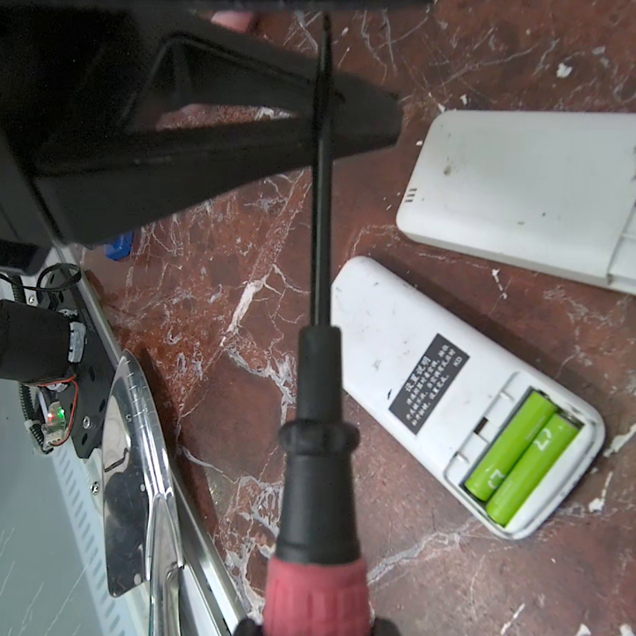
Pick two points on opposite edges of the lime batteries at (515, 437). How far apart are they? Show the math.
True size ~ 4.4 cm
Endpoints: (472, 495), (546, 397)
Size in pixels = sqrt((546 - 472)**2 + (495 - 397)**2) = 123 px
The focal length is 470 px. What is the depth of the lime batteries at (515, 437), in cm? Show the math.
Depth = focal length * true size / size in pixels = 470 * 4.4 / 123 = 16.8 cm
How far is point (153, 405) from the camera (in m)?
0.328
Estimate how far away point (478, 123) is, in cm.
19.6
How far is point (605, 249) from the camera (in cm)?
16.0
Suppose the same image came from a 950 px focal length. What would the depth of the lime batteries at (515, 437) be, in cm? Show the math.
Depth = focal length * true size / size in pixels = 950 * 4.4 / 123 = 34.0 cm
